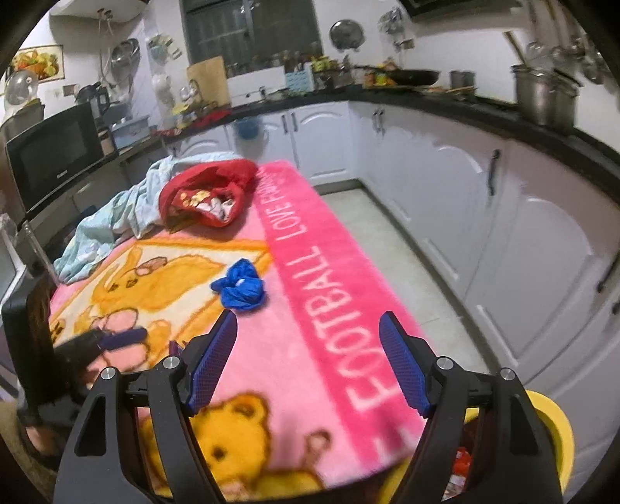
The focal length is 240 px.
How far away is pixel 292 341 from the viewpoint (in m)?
0.24

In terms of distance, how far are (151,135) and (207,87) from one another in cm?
69.3

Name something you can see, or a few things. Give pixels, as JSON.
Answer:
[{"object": "microwave", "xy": [54, 155]}, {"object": "yellow-rimmed trash bin", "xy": [554, 434]}]

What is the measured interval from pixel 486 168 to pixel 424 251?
0.53m

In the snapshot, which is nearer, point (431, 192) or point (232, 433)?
point (232, 433)

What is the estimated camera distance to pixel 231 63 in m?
1.48

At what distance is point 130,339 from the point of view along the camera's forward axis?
0.19 meters

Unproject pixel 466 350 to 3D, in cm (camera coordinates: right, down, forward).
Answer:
(58.6, 35.6, 68.3)

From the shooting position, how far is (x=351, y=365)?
0.21 metres

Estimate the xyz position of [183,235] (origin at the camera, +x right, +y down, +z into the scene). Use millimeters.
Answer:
(-267, -39, 458)

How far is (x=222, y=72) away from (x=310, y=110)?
93.5cm

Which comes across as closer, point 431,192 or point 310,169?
point 431,192

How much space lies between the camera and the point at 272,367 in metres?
0.22

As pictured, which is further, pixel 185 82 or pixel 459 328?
pixel 185 82

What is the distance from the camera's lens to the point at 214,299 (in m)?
0.31

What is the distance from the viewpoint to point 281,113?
4.339 feet

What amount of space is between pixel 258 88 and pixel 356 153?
1027mm

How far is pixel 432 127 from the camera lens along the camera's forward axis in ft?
2.15
